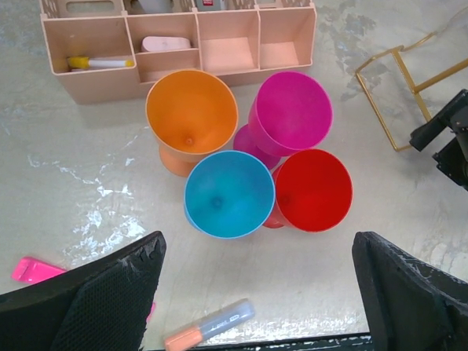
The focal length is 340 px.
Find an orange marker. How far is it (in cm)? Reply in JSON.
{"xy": [219, 322], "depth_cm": 43.5}
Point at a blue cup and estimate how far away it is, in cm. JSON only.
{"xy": [228, 191], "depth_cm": 40.3}
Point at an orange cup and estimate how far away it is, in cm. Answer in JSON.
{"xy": [191, 106], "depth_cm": 36.9}
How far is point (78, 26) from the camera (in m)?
0.37
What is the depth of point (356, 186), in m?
0.54
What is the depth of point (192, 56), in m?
0.44
